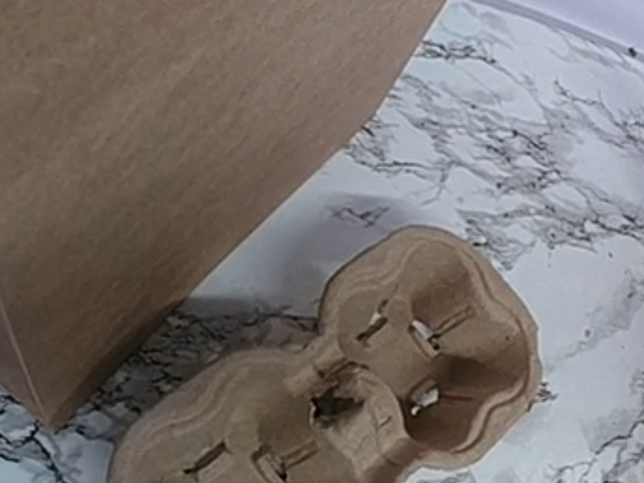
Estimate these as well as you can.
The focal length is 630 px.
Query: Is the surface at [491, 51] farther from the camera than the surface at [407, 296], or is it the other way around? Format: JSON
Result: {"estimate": "surface at [491, 51]"}
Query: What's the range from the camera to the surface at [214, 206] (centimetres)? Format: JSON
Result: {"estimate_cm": 22.4}
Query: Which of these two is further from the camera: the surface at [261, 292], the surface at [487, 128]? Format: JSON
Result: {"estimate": "surface at [487, 128]"}
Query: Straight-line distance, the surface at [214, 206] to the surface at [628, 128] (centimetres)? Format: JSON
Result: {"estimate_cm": 42.3}
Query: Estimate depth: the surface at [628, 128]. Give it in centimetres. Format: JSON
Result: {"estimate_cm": 50.4}
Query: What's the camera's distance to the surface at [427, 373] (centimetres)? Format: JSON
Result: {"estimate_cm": 31.7}
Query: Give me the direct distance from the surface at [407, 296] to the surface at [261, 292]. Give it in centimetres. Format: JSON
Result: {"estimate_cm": 7.9}
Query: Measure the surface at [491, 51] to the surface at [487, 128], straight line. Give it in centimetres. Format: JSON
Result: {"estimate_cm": 8.4}
